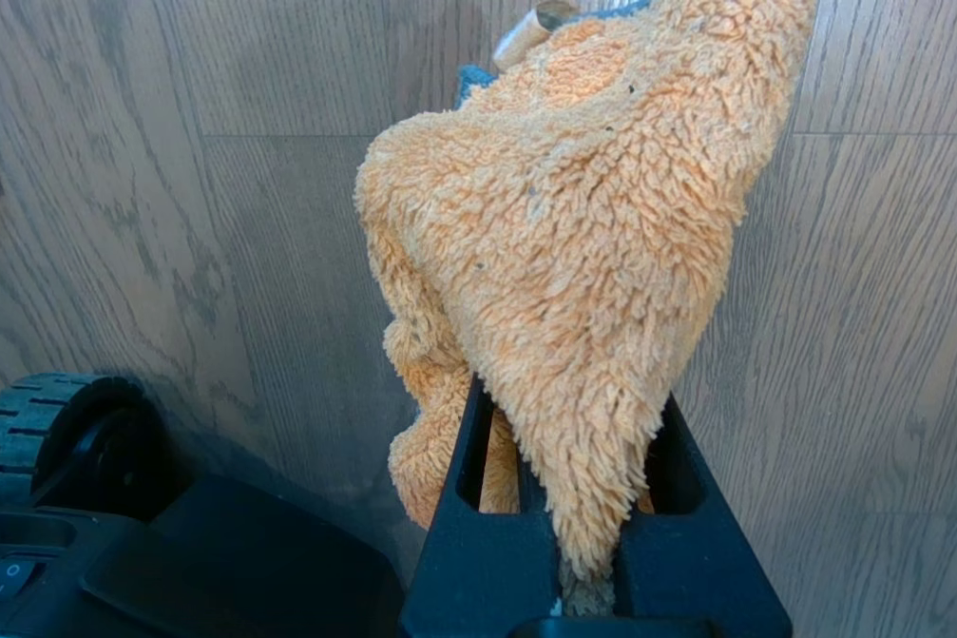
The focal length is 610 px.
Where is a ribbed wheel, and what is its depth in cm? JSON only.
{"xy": [25, 434], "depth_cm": 39.1}
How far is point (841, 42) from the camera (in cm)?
36.4
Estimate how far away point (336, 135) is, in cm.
39.9
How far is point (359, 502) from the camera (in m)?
0.538
